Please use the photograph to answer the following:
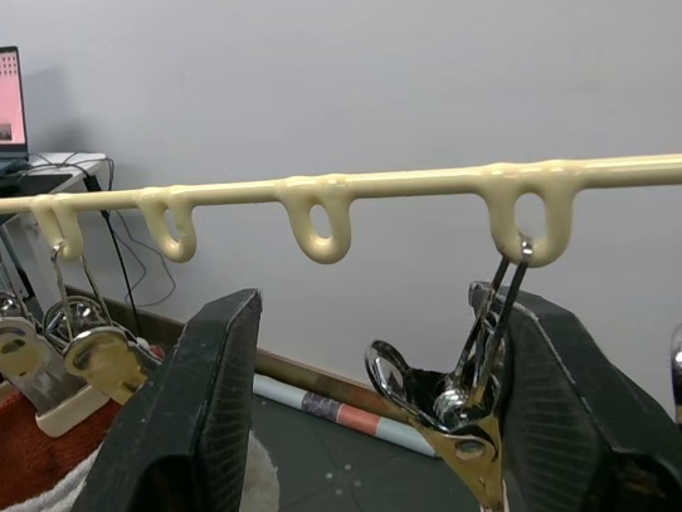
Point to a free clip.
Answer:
(458,408)

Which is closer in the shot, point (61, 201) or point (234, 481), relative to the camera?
point (234, 481)

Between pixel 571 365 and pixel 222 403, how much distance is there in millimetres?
50

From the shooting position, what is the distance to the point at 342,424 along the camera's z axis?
1141mm

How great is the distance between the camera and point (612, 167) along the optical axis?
75mm

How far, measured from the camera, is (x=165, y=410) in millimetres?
63

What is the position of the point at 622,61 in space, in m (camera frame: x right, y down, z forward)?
(0.381, -0.264, 0.667)

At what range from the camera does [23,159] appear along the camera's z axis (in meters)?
1.01

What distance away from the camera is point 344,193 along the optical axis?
0.297 feet

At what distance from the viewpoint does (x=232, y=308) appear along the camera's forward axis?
88 millimetres

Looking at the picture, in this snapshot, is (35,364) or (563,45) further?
(563,45)

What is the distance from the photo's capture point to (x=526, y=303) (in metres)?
0.09

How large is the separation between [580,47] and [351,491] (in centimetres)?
90.4

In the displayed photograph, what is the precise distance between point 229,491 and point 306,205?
0.165 feet

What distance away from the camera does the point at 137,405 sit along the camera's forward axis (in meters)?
0.07

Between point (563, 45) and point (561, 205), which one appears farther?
point (563, 45)

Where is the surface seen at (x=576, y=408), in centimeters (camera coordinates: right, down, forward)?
(3.1, 2.0, 6.6)

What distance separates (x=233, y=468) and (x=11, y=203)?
0.333 feet
